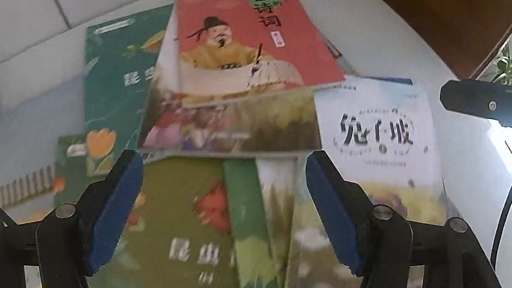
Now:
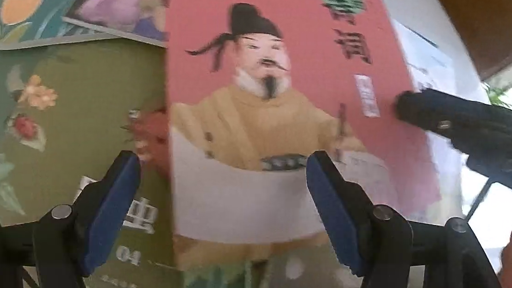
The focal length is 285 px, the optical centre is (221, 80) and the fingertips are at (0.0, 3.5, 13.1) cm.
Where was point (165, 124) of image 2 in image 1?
[217, 200]
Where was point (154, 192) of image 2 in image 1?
[215, 238]
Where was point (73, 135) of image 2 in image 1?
[162, 218]
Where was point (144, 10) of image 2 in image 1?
[185, 134]
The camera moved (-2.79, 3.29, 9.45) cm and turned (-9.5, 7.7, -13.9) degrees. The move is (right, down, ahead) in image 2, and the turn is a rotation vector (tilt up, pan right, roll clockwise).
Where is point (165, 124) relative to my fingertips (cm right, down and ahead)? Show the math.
Same point in image 1: (217, 200)
Lens distortion: too large to triangulate
Depth by eye ~ 13.8 cm
Right of the camera = (x - centre x) * depth / focal length = (165 - 221) * 13.8 / 285 = -2.7 cm
Down from the camera = (y - centre y) * depth / focal length = (124 - 80) * 13.8 / 285 = 2.1 cm
From the fingertips = (right, down, depth) - fingertips = (-2.7, 2.1, 13.8) - (0.0, 3.5, 13.1) = (-2.7, -1.4, 0.7) cm
Between the fingers? maybe
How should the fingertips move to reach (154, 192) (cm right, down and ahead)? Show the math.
Same point in image 1: (215, 238)
Lens distortion: too large to triangulate
Depth by eye ~ 12.3 cm
Right of the camera ~ -3.1 cm
Down from the camera ~ 5.2 cm
From the fingertips = (right, down, depth) - fingertips = (-3.1, 5.2, 12.3) - (0.0, 3.5, 13.1) = (-3.1, 1.7, -0.8) cm
Between the fingers? maybe
